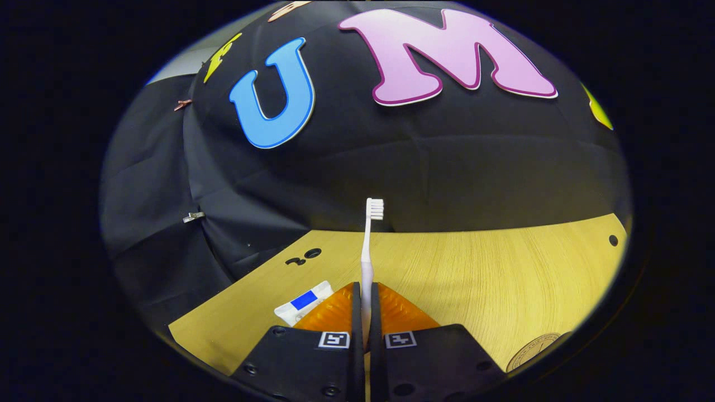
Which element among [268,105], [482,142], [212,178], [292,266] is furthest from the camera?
[212,178]

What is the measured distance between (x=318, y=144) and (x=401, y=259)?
330mm

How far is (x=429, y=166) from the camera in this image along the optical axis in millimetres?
311

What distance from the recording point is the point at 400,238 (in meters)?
0.433

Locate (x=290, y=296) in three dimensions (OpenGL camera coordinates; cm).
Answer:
(-13.7, -20.5, -30.3)

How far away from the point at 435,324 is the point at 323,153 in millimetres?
393

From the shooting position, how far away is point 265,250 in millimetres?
656

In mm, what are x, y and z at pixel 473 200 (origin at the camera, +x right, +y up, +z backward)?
(235, 14, -314)

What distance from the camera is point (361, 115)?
0.961 feet

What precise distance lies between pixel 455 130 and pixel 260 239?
73.5cm

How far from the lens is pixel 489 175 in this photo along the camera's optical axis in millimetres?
267

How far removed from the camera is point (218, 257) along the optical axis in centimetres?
61.5

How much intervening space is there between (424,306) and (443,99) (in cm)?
36.6

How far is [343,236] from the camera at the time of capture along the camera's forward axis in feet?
1.733

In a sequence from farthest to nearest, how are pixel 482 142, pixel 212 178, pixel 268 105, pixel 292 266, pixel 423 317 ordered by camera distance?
pixel 212 178, pixel 292 266, pixel 268 105, pixel 482 142, pixel 423 317

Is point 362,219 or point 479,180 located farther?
point 362,219

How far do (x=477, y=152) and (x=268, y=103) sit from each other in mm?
472

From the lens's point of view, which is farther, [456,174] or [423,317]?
[456,174]

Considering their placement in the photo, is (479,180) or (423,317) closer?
(423,317)

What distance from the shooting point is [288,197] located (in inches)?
21.15

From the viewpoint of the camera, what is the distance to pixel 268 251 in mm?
655

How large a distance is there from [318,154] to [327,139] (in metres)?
0.050

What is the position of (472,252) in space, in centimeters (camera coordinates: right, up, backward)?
(22.3, -10.2, -29.1)
